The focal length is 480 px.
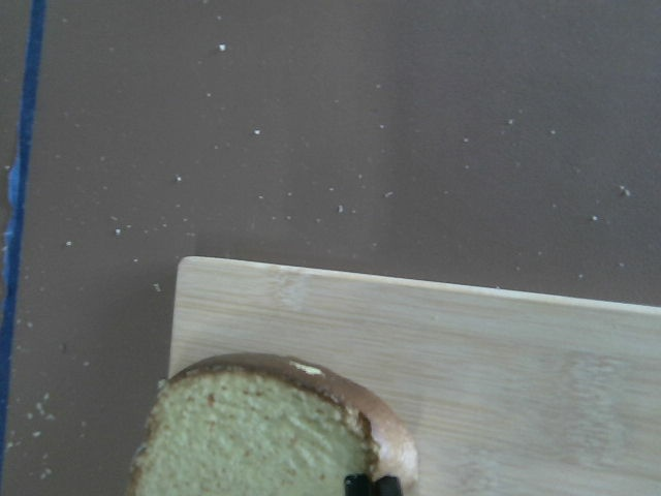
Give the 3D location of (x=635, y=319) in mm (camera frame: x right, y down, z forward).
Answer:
(100, 24, 157)

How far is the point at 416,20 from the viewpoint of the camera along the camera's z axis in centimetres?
19.3

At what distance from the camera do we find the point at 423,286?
177 mm

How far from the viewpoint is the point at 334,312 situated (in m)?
0.185

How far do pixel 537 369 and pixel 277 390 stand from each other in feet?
0.293

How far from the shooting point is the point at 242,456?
0.517 feet

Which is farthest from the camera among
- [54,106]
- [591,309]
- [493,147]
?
[54,106]

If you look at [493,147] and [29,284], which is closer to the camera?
[493,147]

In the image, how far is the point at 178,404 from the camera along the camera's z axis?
6.48 inches

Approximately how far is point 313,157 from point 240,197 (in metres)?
0.038

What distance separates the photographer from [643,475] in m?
0.156

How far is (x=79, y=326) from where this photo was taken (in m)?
0.240

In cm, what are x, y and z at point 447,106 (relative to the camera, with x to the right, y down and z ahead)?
(4.6, -5.5, 19.0)

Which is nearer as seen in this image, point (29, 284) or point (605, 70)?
point (605, 70)

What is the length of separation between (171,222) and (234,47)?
86 mm

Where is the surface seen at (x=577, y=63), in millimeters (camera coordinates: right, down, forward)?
(91, -68, 177)

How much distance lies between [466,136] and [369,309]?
7.8 cm

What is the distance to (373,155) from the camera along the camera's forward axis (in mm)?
198

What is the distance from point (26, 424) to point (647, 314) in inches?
11.33

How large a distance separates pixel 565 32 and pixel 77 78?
0.224m

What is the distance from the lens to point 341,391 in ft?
0.517

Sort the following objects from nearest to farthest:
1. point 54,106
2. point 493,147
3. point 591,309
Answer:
point 591,309 < point 493,147 < point 54,106

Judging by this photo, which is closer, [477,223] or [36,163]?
[477,223]
